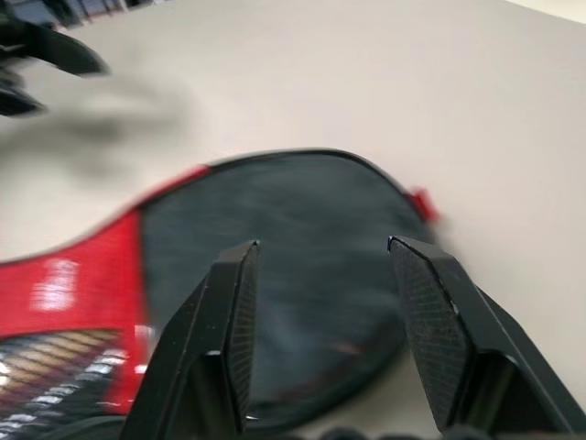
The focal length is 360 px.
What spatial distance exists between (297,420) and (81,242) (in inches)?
6.92

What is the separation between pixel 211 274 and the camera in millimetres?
77

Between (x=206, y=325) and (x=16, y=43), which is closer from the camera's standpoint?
(x=206, y=325)

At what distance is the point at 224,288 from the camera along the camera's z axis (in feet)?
0.241

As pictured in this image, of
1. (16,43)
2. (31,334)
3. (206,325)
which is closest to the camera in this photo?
(206,325)

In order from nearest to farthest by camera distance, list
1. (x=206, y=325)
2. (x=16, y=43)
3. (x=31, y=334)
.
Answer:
(x=206, y=325) < (x=31, y=334) < (x=16, y=43)

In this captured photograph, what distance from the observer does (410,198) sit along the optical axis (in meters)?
0.216

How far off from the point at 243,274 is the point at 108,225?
0.636 ft

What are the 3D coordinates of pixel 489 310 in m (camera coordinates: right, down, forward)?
(0.038, 0.018, 0.066)

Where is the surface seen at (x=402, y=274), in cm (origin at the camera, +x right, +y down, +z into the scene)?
(3.2, 1.6, 9.8)

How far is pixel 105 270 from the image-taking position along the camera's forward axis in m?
0.215

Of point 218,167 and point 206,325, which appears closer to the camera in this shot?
point 206,325

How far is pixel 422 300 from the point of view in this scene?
3.15 inches

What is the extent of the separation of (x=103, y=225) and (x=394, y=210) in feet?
0.658

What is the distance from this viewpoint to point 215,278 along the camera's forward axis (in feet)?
0.250

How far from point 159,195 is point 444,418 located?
8.78 inches

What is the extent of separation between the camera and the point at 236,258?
0.083 m

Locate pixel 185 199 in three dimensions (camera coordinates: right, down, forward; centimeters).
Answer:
(-6.9, -1.2, 24.0)

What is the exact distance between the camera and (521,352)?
2.38 inches

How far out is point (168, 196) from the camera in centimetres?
24.6

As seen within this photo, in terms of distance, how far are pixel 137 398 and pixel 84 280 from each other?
0.184 meters
